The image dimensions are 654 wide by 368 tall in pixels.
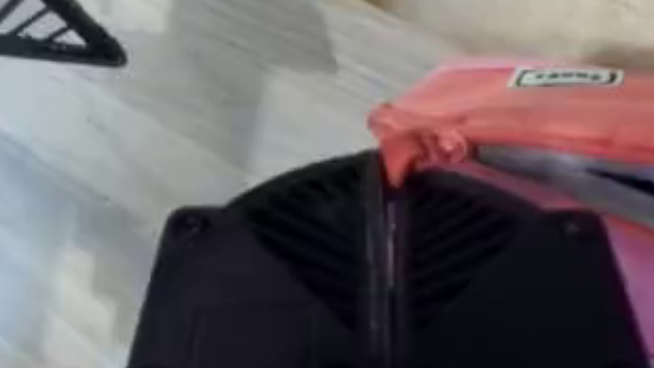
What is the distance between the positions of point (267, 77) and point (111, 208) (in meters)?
0.102

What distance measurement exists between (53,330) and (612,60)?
11.45 inches

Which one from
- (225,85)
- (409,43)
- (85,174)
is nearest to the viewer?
(409,43)

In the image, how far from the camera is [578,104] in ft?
0.715

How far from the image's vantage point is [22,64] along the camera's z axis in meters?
0.392

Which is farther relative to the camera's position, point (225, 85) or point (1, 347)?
point (1, 347)

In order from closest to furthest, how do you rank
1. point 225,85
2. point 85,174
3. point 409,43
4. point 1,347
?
1. point 409,43
2. point 225,85
3. point 85,174
4. point 1,347

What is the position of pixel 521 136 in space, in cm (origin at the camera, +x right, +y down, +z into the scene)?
(5.4, -1.3, 21.1)

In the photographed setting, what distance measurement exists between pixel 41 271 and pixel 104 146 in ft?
0.237

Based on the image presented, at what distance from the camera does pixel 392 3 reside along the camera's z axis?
319 millimetres

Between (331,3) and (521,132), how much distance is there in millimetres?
144

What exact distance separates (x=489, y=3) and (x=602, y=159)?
0.115 meters

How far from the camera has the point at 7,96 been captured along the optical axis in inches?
15.61

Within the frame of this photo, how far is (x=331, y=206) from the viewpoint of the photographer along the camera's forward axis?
6.08 inches

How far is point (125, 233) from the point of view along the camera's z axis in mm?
377

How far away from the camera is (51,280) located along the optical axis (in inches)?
15.54

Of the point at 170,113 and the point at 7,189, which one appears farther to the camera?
the point at 7,189

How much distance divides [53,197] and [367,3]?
184mm

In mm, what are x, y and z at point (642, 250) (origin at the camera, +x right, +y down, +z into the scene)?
(88, 19, 213)

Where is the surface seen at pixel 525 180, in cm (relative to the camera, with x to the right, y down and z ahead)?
(5.6, -0.1, 21.6)

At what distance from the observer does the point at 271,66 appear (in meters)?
0.342

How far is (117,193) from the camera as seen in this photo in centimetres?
37.7
